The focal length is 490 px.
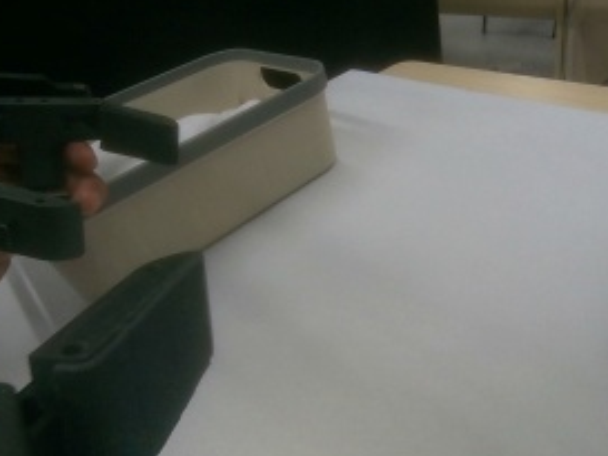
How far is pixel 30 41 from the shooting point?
3.752 feet

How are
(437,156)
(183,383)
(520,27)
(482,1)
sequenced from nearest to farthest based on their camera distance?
(183,383), (437,156), (482,1), (520,27)

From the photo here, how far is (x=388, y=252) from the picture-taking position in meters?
0.34

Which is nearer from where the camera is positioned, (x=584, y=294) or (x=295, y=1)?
(x=584, y=294)

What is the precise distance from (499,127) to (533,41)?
236.9 cm

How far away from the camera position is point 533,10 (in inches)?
65.58

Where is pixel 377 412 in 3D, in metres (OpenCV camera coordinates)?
(0.037, 0.094, 0.240)

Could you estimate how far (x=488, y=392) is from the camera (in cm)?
23.0

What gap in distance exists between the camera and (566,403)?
21.3 cm

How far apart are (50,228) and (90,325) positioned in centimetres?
12.0

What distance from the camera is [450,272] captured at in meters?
0.30

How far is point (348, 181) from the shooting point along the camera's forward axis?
16.89 inches

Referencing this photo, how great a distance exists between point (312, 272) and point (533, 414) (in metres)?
0.17

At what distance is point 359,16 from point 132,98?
0.95 meters

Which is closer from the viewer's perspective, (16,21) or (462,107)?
(462,107)

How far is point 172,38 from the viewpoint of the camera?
123.1cm

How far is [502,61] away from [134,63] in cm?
177.7

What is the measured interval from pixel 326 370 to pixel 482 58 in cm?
245.9

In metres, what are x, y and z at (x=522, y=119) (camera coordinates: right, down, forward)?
(0.206, -0.103, 0.437)

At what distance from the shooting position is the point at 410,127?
1.578ft

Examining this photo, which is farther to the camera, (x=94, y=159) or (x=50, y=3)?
(x=50, y=3)

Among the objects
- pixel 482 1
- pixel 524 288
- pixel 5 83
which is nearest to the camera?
pixel 5 83

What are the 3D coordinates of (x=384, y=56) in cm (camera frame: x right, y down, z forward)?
(23.4, -49.6, 139.4)
